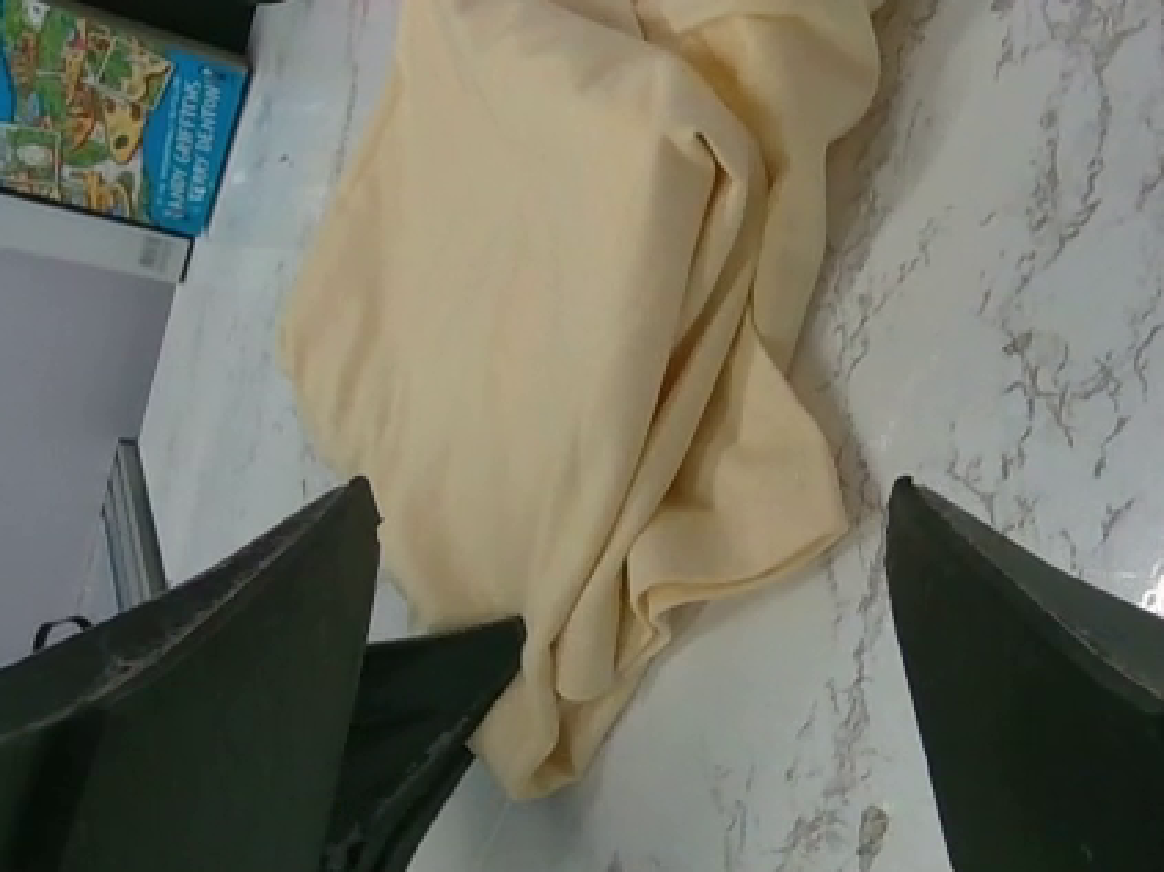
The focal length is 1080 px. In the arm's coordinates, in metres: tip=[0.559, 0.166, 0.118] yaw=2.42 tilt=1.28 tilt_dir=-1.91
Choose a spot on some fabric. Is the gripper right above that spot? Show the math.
Fabric: at (554, 287)
Where the gripper would land: (1037, 536)
Gap right in the picture ≈ -0.126 m
Gap up in the picture ≈ 0.077 m
Picture right, in the arm's axes = (cos(yaw), sin(yaw)) = (cos(2.42), sin(2.42)) = (-0.751, 0.661)
Picture up, in the arm's axes = (-sin(yaw), cos(yaw)) = (-0.661, -0.751)
Move = gap right × picture right + gap up × picture up = -0.126 × (-0.751, 0.661) + 0.077 × (-0.661, -0.751) = (0.044, -0.141) m
Goal = tip + move = (0.559, 0.166) + (0.044, -0.141) = (0.603, 0.025) m
Distance to move = √(0.044² + (-0.141)²) = 0.148 m
Lined up (within 0.02 m)? 0.148 ≥ 0.02, so no
